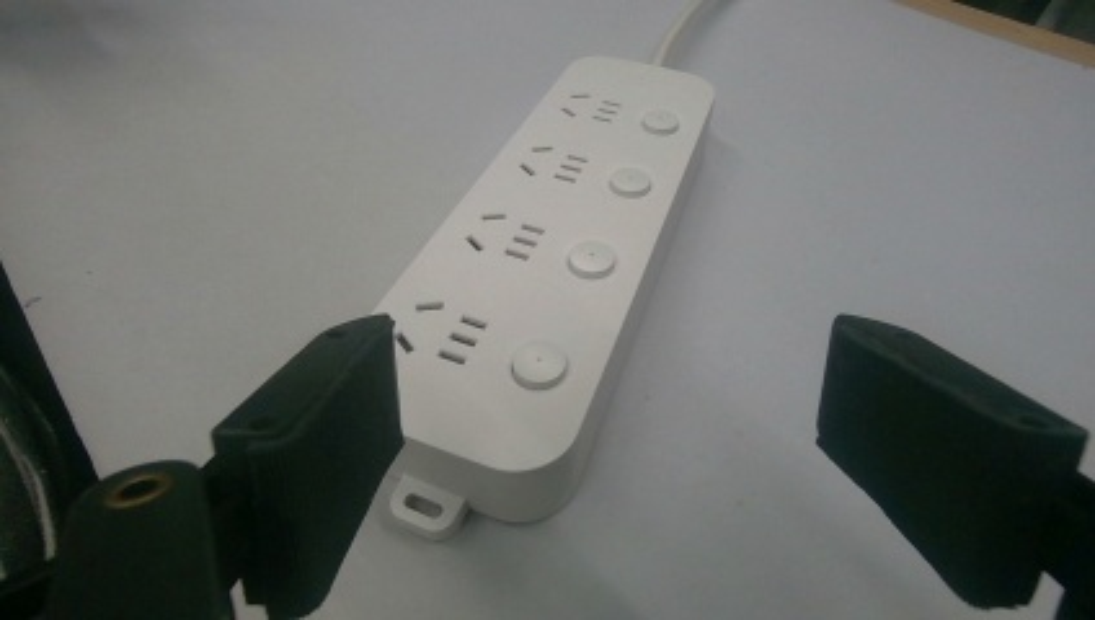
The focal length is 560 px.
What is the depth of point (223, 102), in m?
0.28
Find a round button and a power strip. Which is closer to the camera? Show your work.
Round button: pixel (538, 365), depth ≈ 14.6 cm
Power strip: pixel (548, 277), depth ≈ 16.8 cm
Depths: 14.6 < 16.8
Closer to the camera: round button
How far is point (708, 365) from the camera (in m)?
0.19
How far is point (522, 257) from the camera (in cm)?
17.4
